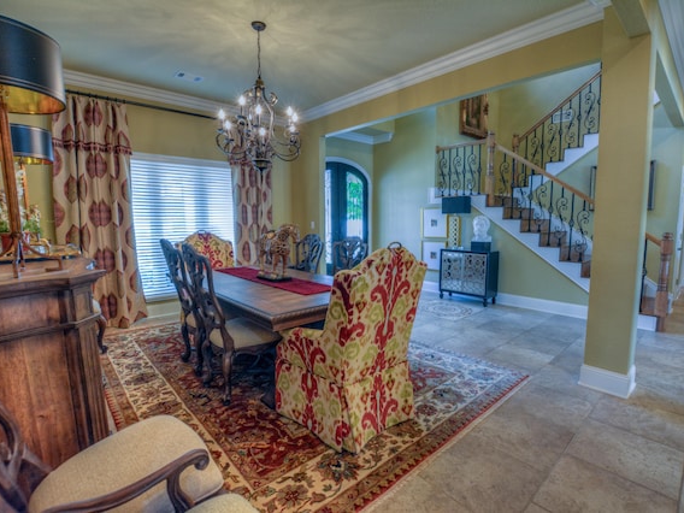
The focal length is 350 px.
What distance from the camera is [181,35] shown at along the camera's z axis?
10.7 feet

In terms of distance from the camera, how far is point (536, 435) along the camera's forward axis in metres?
2.07

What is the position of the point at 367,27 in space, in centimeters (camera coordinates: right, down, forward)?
(23, -200, 304)

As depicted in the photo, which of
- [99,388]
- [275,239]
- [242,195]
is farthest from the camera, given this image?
[242,195]

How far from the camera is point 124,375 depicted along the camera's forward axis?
302cm

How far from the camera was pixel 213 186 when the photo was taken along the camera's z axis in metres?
5.21

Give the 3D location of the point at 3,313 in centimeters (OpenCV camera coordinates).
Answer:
(-111, 19, 121)

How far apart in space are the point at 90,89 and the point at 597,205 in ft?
17.7

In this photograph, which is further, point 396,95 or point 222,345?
point 396,95

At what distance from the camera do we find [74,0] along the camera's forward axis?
108 inches

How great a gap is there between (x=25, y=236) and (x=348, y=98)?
12.4 ft

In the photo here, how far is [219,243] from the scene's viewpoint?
422 centimetres

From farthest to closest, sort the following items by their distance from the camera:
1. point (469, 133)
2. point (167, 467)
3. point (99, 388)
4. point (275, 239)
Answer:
point (469, 133)
point (275, 239)
point (99, 388)
point (167, 467)

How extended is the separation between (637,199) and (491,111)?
538 cm

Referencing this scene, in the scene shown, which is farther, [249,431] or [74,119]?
[74,119]

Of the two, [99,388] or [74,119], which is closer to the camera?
[99,388]

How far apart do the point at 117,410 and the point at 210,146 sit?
12.3 feet

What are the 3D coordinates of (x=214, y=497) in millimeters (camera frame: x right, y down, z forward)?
(-374, 716, 1057)

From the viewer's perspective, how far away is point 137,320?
15.0 ft

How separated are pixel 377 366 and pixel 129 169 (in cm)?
406

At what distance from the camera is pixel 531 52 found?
3.04 meters

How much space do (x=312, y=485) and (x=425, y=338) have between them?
7.78 ft

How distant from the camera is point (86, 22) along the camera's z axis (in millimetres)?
3057
